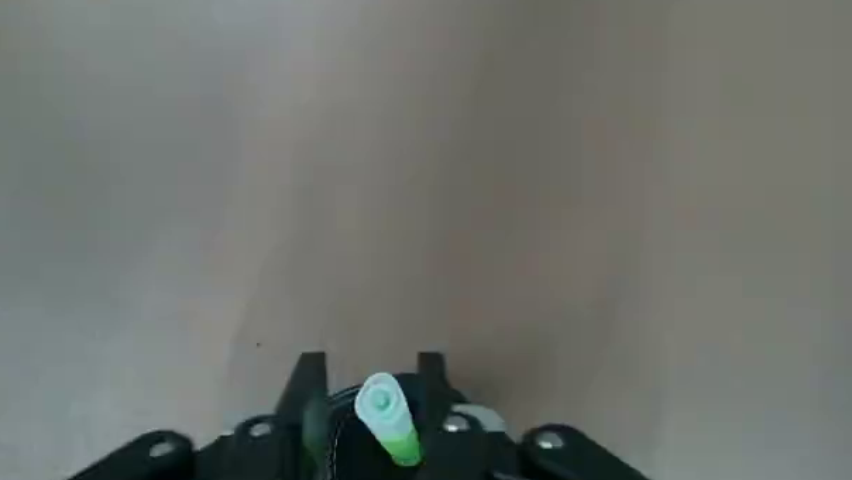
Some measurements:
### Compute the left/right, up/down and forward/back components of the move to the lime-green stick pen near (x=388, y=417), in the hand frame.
right 0.4 cm, down 1.0 cm, back 0.3 cm

